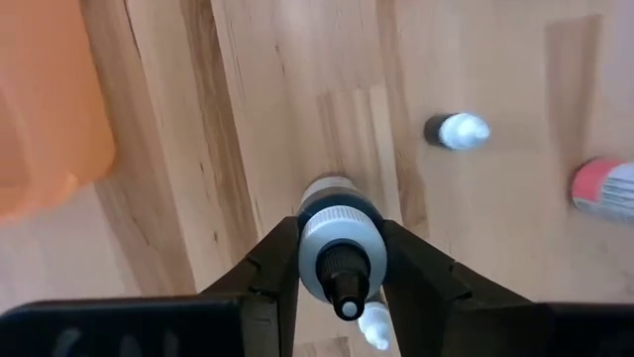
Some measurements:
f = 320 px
Q: What would you say the width of the white cap at x=466, y=132 is?
A: It's about 0.9 in across.
